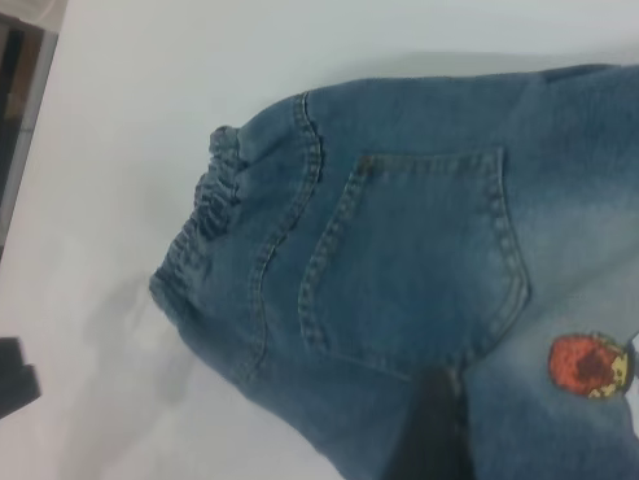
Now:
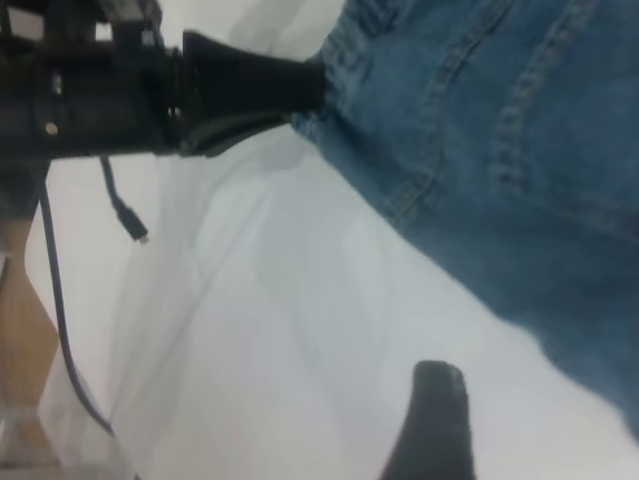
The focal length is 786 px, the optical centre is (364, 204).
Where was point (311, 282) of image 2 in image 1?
[198, 440]
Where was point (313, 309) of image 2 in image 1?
[200, 463]
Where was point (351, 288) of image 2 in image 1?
[228, 440]
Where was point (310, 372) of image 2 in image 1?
out of view
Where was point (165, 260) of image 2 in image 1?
[81, 441]
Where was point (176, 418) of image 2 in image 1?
out of view
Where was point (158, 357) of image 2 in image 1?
out of view
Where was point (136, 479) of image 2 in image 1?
out of view
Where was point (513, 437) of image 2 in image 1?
out of view
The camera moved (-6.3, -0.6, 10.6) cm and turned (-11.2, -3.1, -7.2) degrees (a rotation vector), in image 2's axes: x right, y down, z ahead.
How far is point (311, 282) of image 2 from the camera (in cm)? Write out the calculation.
Match in image 1: (198, 440)
Lens distortion: small
With the camera's turn undone = (198, 440) rotated by (11.2, 3.1, 7.2) degrees = (230, 260)
Disparity in x = 230 - 311 = -81 px
Pixels from centre = 230 - 364 = -134 px
Depth = (focal length * move right - pixels from centre * move ahead) / disparity = (786 * (-6.3) - (-134) * 10.6) / (-81) = (-4951.8 - (-1420.4)) / (-81) = -3531.4 / (-81) = 43.6 cm
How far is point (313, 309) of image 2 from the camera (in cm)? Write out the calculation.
Match in image 1: (200, 463)
Lens distortion: small
With the camera's turn undone = (200, 463) rotated by (11.2, 3.1, 7.2) degrees = (230, 281)
Disparity in x = 230 - 313 = -83 px
Pixels from centre = 230 - 364 = -134 px
Depth = (focal length * move right - pixels from centre * move ahead) / disparity = (786 * (-6.3) - (-134) * 10.6) / (-83) = (-4951.8 - (-1420.4)) / (-83) = -3531.4 / (-83) = 42.5 cm
